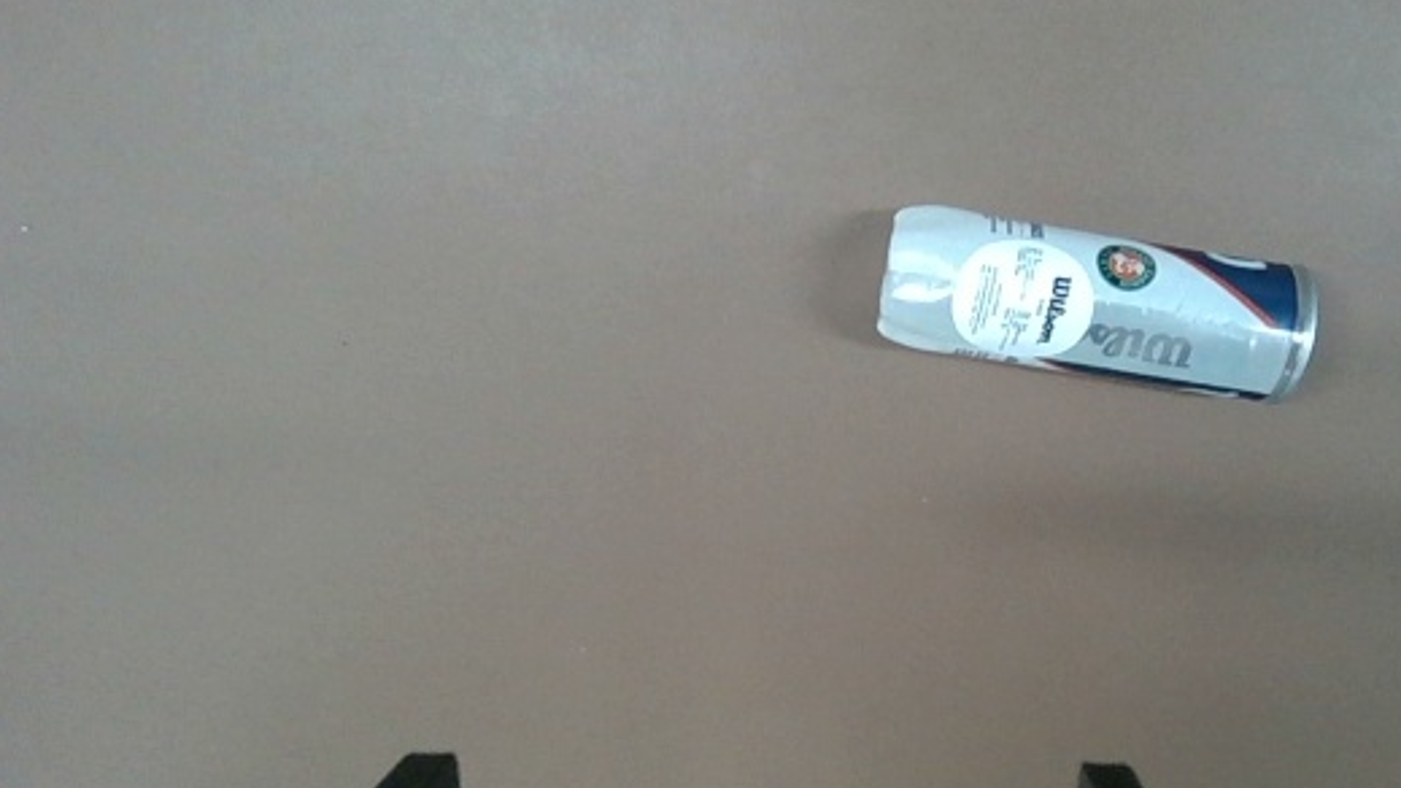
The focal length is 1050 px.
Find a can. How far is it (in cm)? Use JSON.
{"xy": [981, 287], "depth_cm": 51.9}
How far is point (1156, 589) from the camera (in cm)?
63.0
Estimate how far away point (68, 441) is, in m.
0.64
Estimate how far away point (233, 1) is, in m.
0.58
